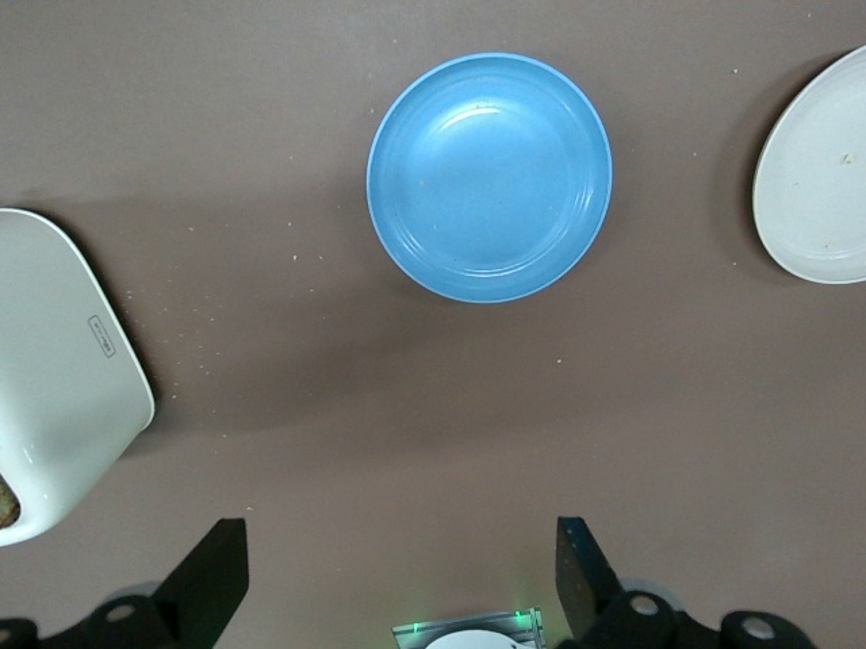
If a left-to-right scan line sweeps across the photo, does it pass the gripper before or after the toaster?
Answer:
after
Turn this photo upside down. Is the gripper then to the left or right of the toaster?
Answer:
left
